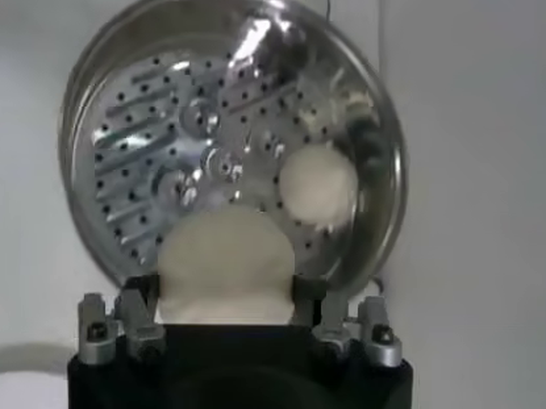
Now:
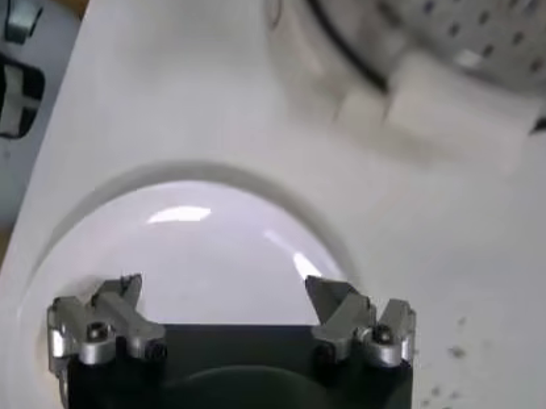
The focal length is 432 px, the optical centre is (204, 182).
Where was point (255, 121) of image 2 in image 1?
[73, 296]
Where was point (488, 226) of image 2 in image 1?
hidden
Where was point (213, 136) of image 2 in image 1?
[32, 315]
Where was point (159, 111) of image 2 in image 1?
out of view
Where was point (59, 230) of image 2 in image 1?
out of view
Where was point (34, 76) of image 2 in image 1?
out of view
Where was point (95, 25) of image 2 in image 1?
out of view
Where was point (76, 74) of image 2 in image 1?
out of view
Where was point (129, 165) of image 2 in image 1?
out of view
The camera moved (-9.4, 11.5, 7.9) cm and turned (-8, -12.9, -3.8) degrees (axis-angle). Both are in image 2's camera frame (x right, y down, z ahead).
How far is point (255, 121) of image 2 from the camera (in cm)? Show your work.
In image 1: (73, 296)
Lens distortion: small
With the camera's turn undone = (73, 296) rotated by (8, 12.9, 3.8) degrees = (171, 225)
Parallax in y = 225 - 121 = 104 px
Pixels from centre = 225 - 182 = 43 px
Depth = (focal length * move down - pixels from centre * move ahead) / parallax = (432 * 11.5 - 43 * 7.9) / 104 = (4968 - 339.7) / 104 = 4628.3 / 104 = 44.5 cm
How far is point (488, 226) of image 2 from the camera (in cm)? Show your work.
In image 1: hidden, so can't triangulate
Estimated depth ≈ 43.7 cm
